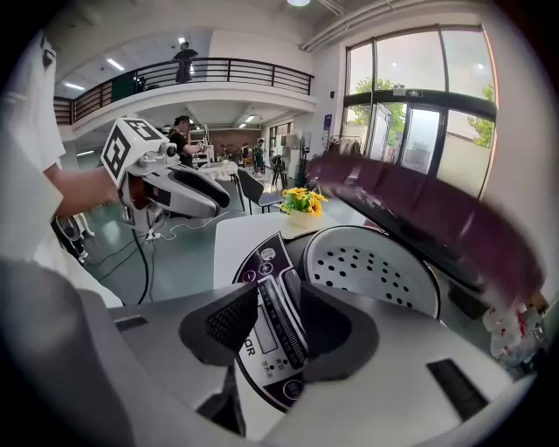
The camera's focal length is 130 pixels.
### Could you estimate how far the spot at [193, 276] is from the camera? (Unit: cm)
about 113.6 centimeters

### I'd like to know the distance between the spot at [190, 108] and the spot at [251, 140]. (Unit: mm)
about 3139 millimeters

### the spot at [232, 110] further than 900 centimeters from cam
nope

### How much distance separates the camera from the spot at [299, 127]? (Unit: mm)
about 4482 millimeters

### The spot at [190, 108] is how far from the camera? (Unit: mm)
about 3009 millimeters

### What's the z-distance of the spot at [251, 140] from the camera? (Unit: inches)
about 226.4 inches

